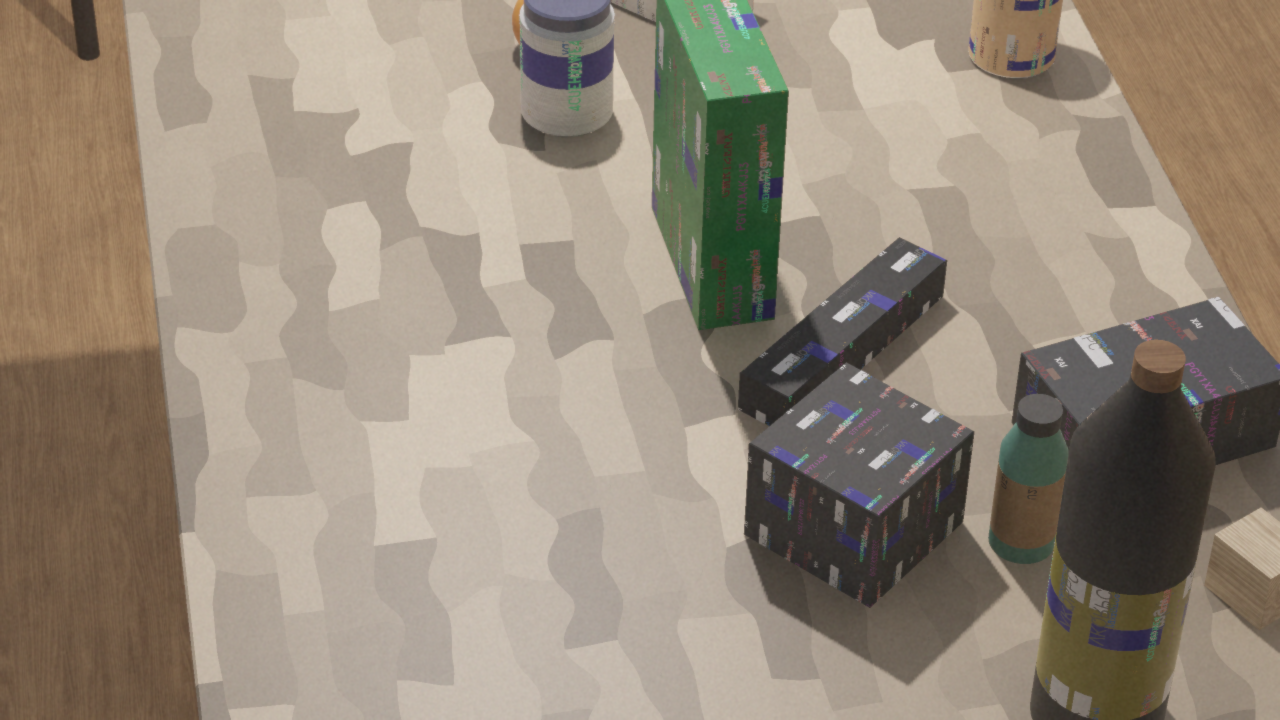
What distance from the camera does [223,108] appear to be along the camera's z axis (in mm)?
2401

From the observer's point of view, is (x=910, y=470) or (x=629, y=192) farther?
(x=629, y=192)

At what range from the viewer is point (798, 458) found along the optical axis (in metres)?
1.96

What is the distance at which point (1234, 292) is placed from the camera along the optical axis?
3354 mm

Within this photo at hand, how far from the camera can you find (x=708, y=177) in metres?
2.10

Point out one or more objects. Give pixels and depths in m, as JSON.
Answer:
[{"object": "bottle", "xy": [1125, 549], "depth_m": 1.753}]

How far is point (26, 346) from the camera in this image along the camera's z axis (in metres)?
3.25

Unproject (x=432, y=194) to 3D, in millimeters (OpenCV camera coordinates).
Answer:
(-166, -132, 2319)

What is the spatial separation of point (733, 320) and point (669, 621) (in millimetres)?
314

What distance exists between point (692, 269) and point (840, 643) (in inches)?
14.20

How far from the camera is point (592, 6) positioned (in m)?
2.31

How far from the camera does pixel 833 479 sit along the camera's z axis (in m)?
1.95

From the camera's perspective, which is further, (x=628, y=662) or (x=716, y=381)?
(x=716, y=381)

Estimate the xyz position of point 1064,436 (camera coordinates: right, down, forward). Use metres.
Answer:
(0.300, 0.054, 2.048)

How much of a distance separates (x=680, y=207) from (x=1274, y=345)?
129.0cm

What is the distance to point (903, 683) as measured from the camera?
1.93 meters

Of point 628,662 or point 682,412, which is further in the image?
point 682,412

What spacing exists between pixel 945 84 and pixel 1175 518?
78.0 cm
